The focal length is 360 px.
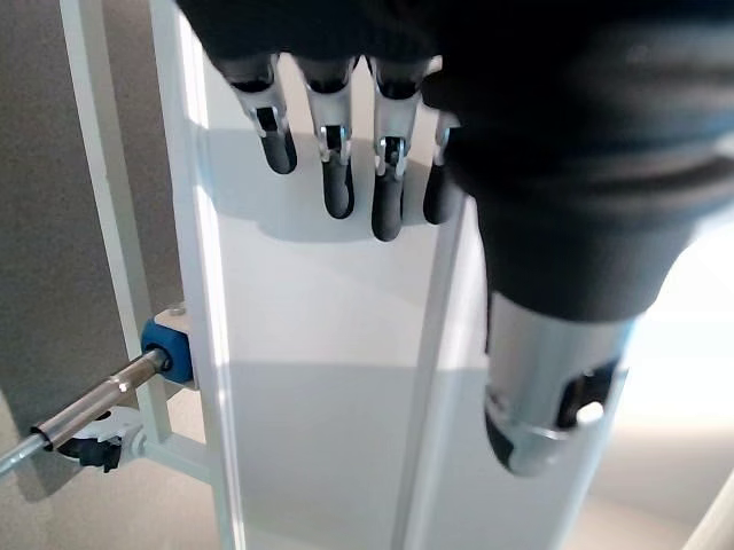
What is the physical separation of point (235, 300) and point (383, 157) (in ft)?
0.374

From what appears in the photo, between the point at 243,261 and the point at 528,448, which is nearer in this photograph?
the point at 528,448

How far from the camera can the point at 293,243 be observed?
0.171 metres

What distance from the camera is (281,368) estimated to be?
0.660 feet

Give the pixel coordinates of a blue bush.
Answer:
[165,348]

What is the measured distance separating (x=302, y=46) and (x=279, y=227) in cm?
10.8

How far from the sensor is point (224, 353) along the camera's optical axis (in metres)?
0.210

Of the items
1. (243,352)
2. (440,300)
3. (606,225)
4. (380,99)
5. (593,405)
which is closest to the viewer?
(606,225)

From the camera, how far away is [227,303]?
197mm

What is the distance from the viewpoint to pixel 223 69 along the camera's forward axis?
94 millimetres

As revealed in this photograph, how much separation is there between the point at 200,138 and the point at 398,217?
0.099m

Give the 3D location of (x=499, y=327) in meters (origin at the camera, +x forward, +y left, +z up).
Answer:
(0.071, -0.025, -0.006)

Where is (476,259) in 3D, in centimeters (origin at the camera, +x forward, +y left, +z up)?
(14.5, -4.1, 1.4)

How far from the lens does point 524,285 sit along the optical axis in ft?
0.200

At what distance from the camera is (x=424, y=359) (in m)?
0.166

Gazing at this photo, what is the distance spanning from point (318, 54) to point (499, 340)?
0.067m

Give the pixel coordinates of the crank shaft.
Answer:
[99, 407]

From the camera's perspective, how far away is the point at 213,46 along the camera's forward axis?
0.074 metres

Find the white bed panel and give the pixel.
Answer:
[333, 344]

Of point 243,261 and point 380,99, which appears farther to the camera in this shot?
point 243,261
